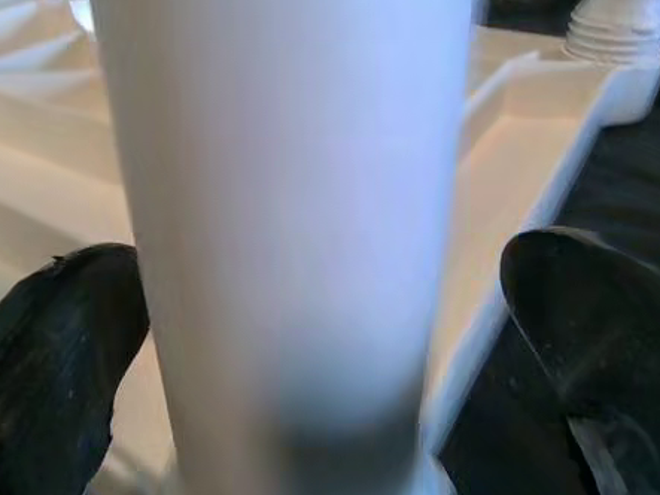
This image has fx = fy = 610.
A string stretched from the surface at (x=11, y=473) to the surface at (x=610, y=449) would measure 6.7 centimeters.
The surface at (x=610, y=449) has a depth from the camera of 7.6 centimeters.
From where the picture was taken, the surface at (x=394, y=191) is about 6.8 centimeters away.
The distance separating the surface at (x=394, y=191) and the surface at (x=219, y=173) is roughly 1.9 centimeters.
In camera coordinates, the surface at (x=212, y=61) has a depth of 5.8 centimeters.
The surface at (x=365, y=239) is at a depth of 6.9 centimeters.
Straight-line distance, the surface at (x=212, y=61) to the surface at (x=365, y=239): 2.6 centimeters.
